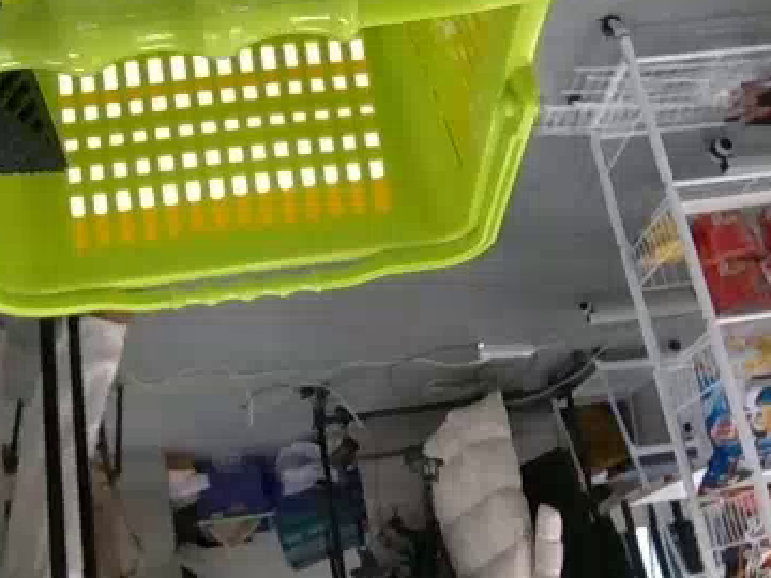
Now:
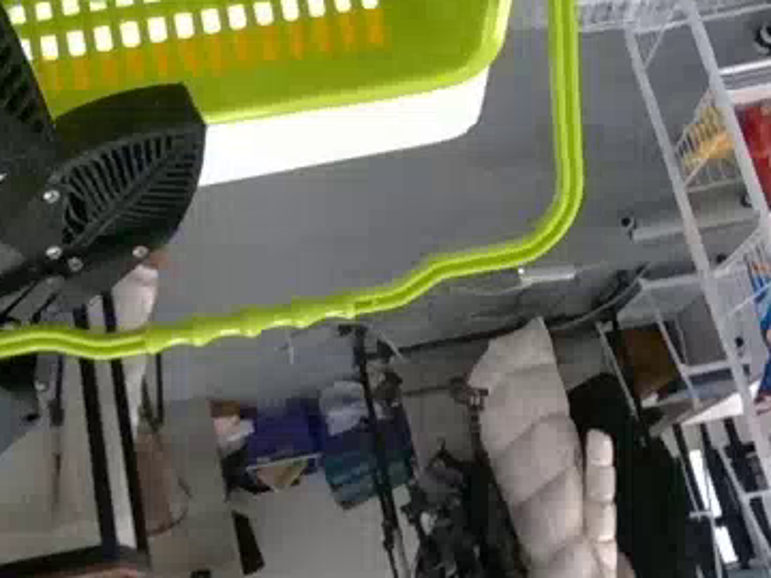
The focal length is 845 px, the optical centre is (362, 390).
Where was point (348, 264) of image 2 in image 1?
[314, 330]
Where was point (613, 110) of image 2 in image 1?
[576, 203]
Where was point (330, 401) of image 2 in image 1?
[287, 460]
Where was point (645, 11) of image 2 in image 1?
[610, 120]
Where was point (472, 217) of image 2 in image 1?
[437, 293]
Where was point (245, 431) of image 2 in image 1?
[199, 485]
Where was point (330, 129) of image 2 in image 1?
hidden
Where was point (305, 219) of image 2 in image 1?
hidden
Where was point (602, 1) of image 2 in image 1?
[571, 108]
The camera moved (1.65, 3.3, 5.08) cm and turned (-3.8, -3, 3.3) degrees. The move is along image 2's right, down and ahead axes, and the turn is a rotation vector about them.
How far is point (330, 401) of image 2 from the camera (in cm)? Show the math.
In image 1: (287, 460)
Lens distortion: small
Corrected for the turn = (287, 460) rotated by (3.8, 3, -3.3) degrees = (334, 407)
Shift in y = 407 - 401 = 6 px, too small to triangulate
Depth by eye ≈ 422.3 cm
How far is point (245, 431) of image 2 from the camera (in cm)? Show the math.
In image 1: (199, 485)
Lens distortion: small
Corrected for the turn = (199, 485) rotated by (3.8, 3, -3.3) degrees = (249, 436)
Shift in y = 436 - 431 = 5 px, too small to triangulate
Depth by eye ≈ 423.7 cm
